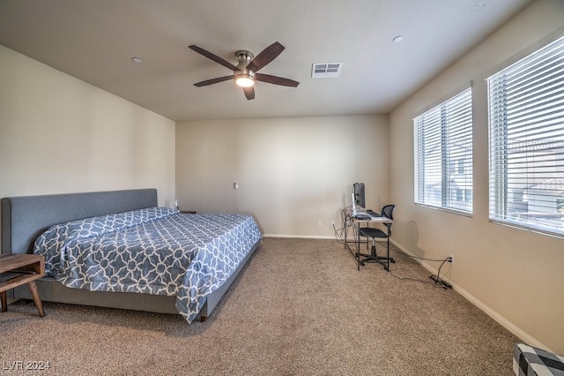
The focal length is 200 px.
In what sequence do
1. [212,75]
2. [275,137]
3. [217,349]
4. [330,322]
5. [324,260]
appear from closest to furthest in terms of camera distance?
[217,349], [330,322], [212,75], [324,260], [275,137]

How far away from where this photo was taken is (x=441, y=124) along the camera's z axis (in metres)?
2.61

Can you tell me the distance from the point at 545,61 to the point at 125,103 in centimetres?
505

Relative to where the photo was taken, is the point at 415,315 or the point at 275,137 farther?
the point at 275,137

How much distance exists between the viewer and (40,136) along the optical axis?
229 cm

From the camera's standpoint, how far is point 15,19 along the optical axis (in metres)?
1.69

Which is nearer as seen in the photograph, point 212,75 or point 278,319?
point 278,319

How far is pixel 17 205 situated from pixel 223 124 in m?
3.28

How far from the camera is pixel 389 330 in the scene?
5.58ft

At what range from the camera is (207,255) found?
6.21 feet

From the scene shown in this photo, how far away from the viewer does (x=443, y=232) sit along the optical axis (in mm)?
2533

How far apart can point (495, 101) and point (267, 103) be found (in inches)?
116

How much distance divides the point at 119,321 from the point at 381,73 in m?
4.01

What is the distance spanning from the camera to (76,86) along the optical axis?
264 centimetres

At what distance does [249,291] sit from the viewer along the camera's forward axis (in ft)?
7.55

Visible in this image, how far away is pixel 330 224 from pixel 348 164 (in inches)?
53.3

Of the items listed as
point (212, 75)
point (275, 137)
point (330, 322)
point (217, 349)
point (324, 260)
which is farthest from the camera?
point (275, 137)

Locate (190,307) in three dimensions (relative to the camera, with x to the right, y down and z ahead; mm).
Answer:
(-789, 1033, 1700)

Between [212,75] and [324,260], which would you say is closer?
[212,75]

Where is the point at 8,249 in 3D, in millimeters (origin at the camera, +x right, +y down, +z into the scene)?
(-2739, 613, 1968)

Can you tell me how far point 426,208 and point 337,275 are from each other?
65.3 inches

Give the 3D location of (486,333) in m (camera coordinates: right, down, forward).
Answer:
(1.73, 1.22, 1.66)

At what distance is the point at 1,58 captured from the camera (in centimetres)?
200
